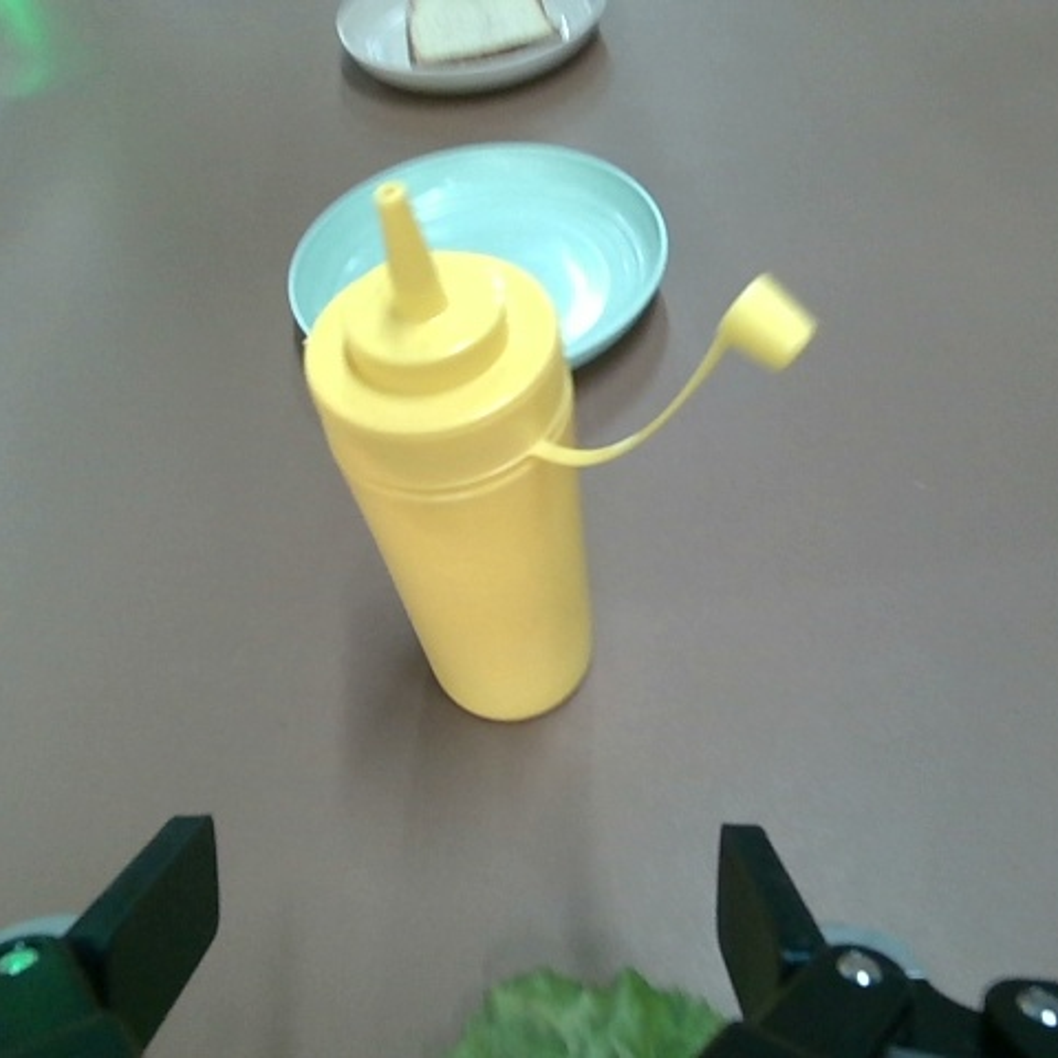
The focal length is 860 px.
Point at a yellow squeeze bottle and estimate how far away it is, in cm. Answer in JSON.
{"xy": [435, 364], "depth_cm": 18.2}
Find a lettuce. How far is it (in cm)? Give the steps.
Position in the image: (538, 1015)
Opposite edges: (477, 1013), (719, 1013)
Apparent span = 719 - 477 = 242 px
Actual span ≈ 7.3 cm
Depth = focal length × actual span / apparent span = 860 × 7.3 / 242 = 25.9 cm
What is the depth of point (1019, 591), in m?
0.324
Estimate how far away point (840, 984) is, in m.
0.102
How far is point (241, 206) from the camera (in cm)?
54.2
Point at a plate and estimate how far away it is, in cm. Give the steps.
Position in the image: (554, 210)
Opposite edges: (310, 225), (663, 268)
Apparent span = √((663 - 310)² + (268 - 225)²) = 356 px
Actual span ≈ 20.0 cm
Depth = focal length × actual span / apparent span = 860 × 20.0 / 356 = 48.3 cm
